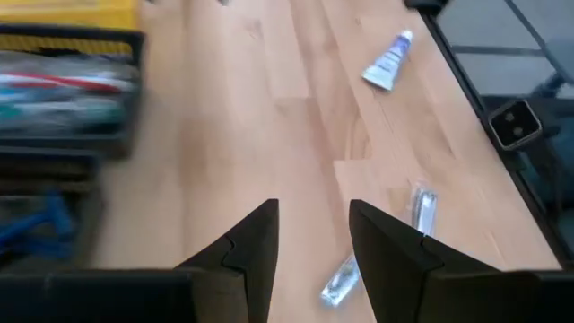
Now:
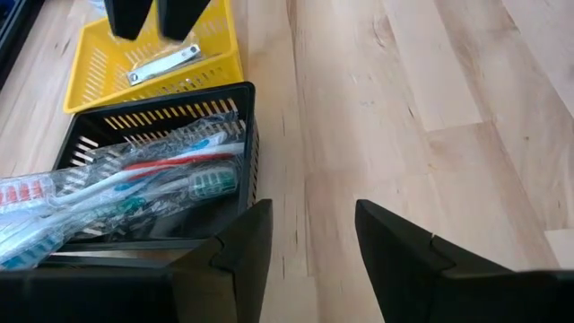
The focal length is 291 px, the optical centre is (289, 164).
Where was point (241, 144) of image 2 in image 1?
[129, 82]
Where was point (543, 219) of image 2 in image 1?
[333, 155]
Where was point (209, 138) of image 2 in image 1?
[99, 71]
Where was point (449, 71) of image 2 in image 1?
[295, 64]
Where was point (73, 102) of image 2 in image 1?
out of view
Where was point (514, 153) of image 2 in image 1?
[324, 118]
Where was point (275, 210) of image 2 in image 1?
[154, 139]
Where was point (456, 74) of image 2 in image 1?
[298, 67]
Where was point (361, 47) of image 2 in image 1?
[238, 36]
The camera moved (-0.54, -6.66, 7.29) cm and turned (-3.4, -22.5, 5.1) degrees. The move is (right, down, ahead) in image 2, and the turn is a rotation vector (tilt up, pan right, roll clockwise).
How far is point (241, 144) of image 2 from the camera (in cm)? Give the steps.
In image 1: (129, 82)
Lens distortion: small
Corrected for the turn = (129, 82) rotated by (3.4, 22.5, -5.1) degrees = (249, 83)
Parallax in y = 83 - 144 = -61 px
Pixels from centre = 83 - 164 = -81 px
Depth = (focal length * move down - pixels from centre * move ahead) / parallax = (291 * (-6.66) - (-81) * 7.29) / (-61) = (-1938.06 - (-590.49)) / (-61) = -1347.57 / (-61) = 22.1 cm
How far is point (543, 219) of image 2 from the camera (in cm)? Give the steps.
In image 1: (333, 155)
Lens distortion: small
Corrected for the turn = (333, 155) rotated by (3.4, 22.5, -5.1) degrees = (463, 125)
Parallax in y = 125 - 219 = -94 px
Pixels from centre = 125 - 164 = -39 px
Depth = (focal length * move down - pixels from centre * move ahead) / parallax = (291 * (-6.66) - (-39) * 7.29) / (-94) = (-1938.06 - (-284.31)) / (-94) = -1653.75 / (-94) = 17.6 cm
